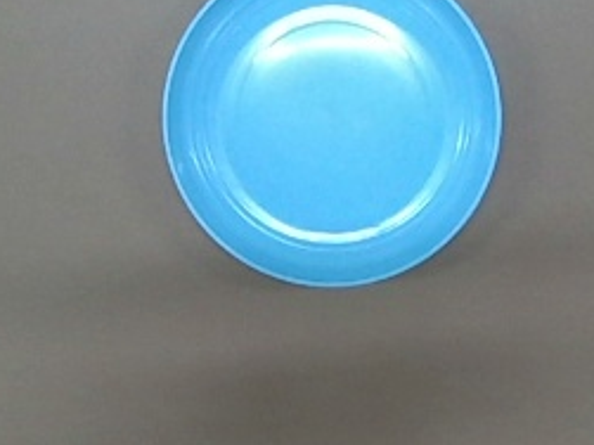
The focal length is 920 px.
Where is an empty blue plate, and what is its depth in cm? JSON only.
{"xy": [330, 117], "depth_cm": 55.2}
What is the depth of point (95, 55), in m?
0.549
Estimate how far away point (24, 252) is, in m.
0.566
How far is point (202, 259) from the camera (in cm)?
56.9
